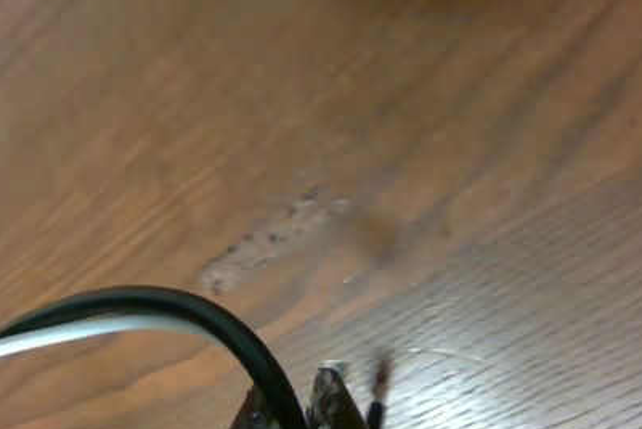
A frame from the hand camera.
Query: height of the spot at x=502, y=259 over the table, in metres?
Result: 0.000 meters
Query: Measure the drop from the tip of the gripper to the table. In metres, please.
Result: 0.134 meters
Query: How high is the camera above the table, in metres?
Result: 0.215 meters
